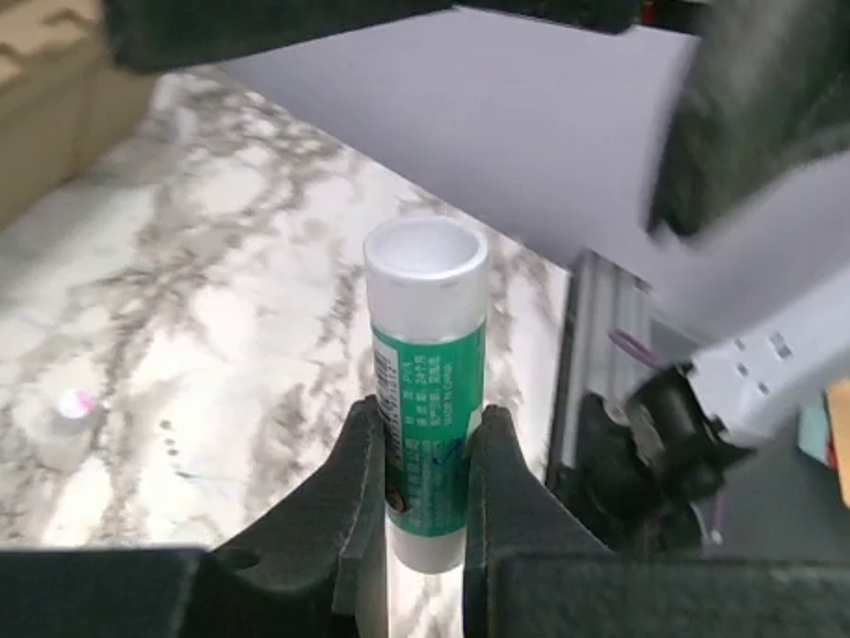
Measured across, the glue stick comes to 18 millimeters.
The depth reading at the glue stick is 111 millimeters.
